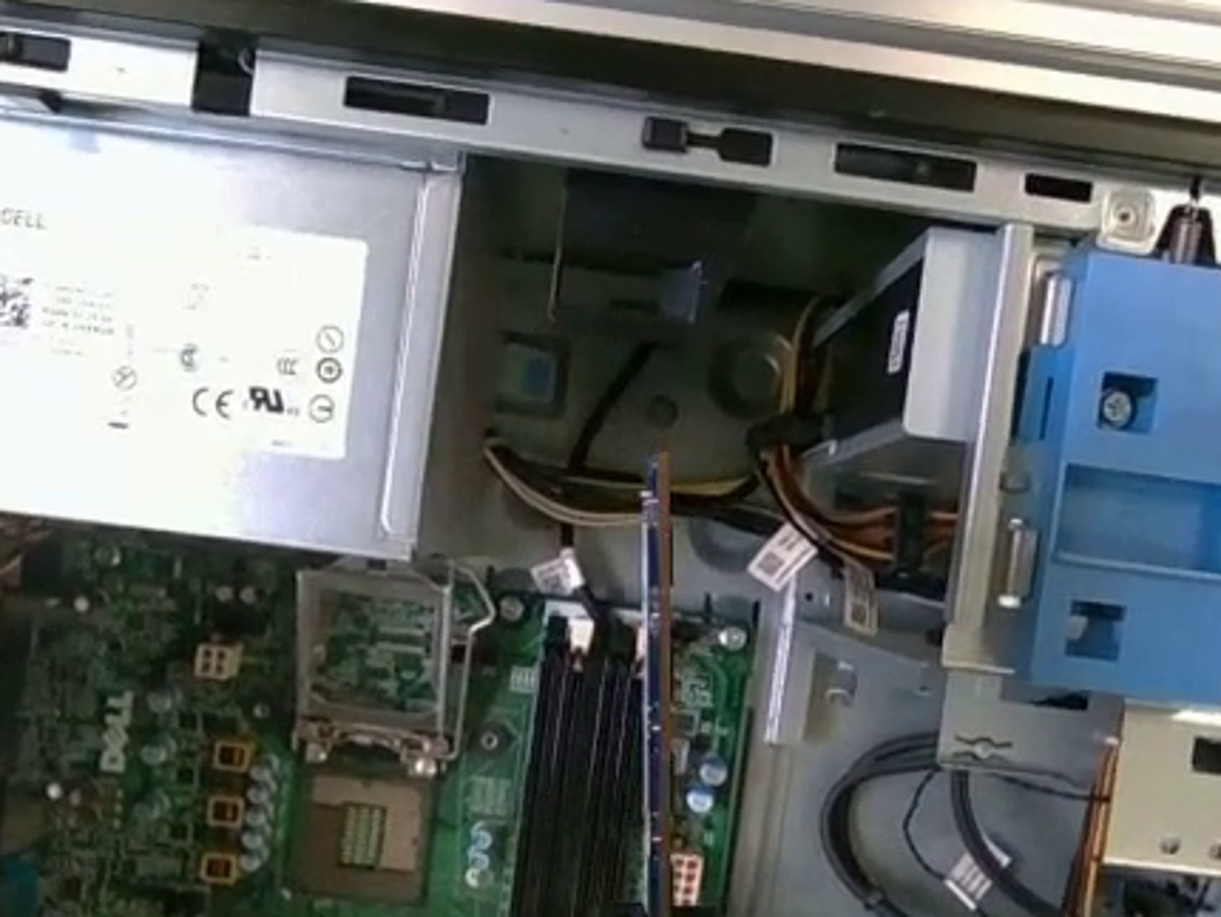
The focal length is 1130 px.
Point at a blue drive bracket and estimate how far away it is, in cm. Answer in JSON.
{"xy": [1148, 509], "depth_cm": 21.5}
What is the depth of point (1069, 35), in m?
0.202
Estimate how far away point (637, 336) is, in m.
0.369
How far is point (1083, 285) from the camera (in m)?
0.208
